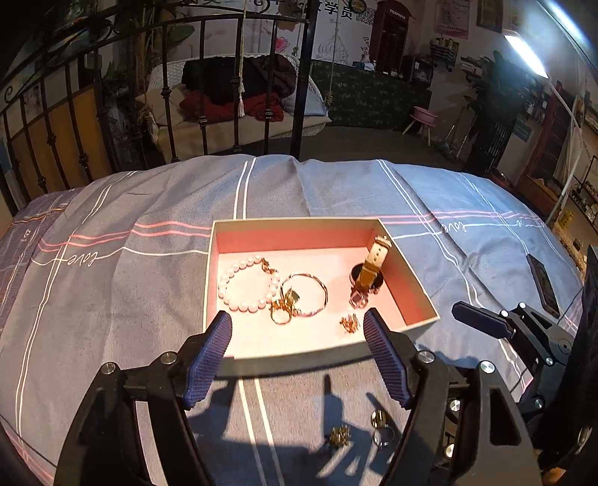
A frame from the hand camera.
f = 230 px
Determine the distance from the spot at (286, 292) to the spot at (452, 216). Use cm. 35.6 cm
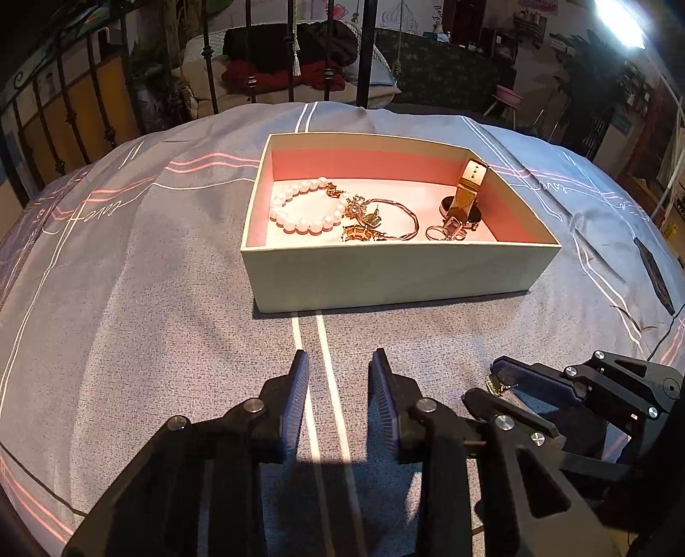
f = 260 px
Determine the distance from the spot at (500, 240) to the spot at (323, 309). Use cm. 16.7 cm
